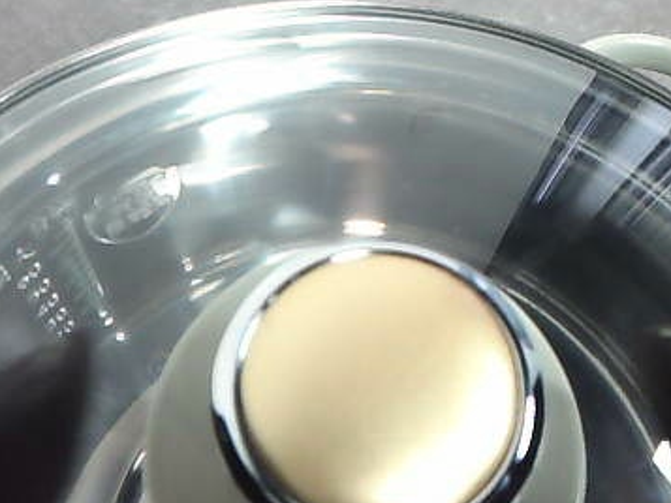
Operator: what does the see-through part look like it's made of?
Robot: Clear glass
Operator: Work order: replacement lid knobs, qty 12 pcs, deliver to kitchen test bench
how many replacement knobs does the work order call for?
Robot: The work order calls for 12 pcs.
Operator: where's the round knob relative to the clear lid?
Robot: The knob sits on top of the clear lid.
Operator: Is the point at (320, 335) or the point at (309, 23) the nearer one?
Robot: the point at (320, 335)
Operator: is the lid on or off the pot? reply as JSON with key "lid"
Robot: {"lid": "on"}
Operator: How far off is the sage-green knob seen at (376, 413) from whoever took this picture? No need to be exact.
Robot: ~12 cm
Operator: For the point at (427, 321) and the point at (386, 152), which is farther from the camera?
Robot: the point at (386, 152)
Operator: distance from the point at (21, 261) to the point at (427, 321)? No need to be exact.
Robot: ~12 cm
